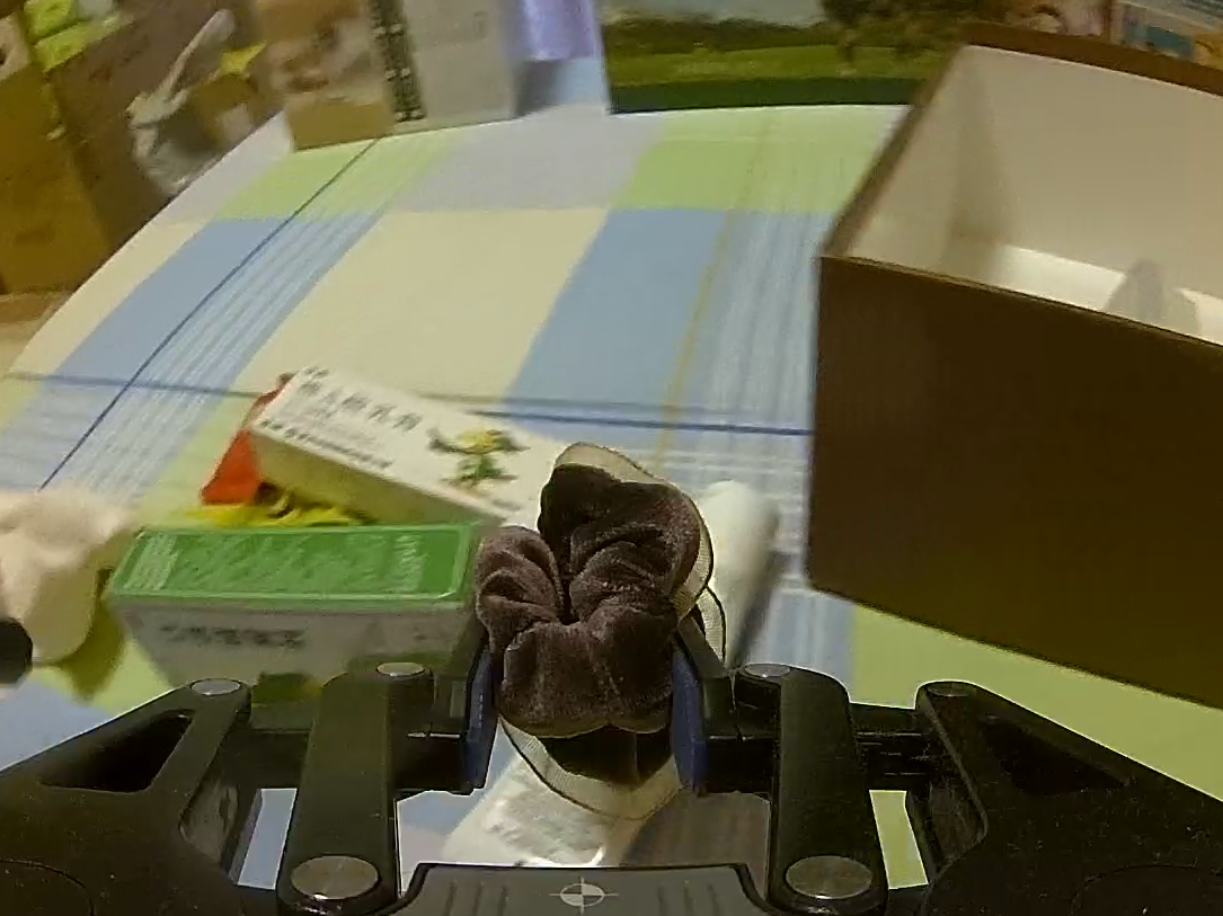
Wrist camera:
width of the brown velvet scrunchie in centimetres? 3.1 cm
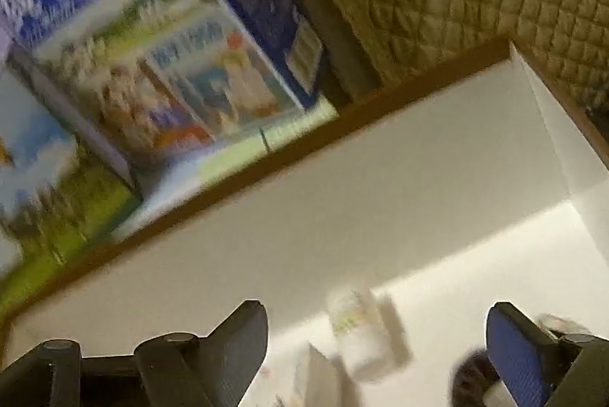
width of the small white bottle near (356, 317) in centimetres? 2.7 cm
